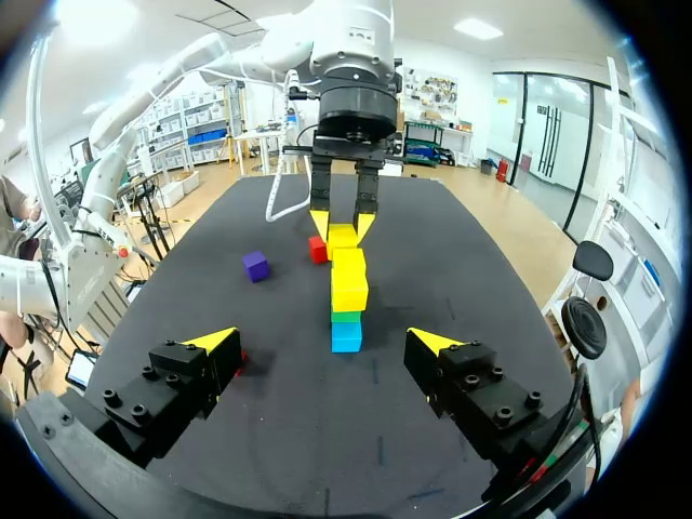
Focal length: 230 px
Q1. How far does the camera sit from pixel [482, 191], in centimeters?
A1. Approx. 274.9 centimeters

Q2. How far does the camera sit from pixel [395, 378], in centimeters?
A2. Approx. 20.5 centimeters

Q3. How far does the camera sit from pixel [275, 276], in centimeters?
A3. Approx. 33.4 centimeters

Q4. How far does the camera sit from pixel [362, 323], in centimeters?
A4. Approx. 26.6 centimeters

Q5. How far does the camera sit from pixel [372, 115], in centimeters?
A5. Approx. 14.9 centimeters

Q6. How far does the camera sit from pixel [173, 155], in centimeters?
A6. Approx. 362.7 centimeters

